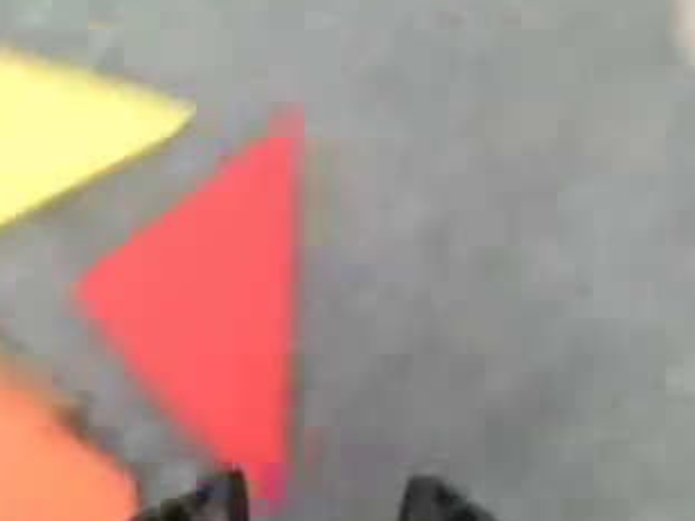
the orange @ column 3, row 456–the spot at pixel column 650, row 168 distance	18.3 cm
camera depth of the red triangle @ column 215, row 305	23.2 cm
farther object (the orange @ column 3, row 456 | the spot at pixel column 650, row 168)	The spot at pixel column 650, row 168
the spot at pixel column 583, row 452 depth value	25.4 cm
the spot at pixel column 91, row 77 depth from viewpoint	23.7 cm
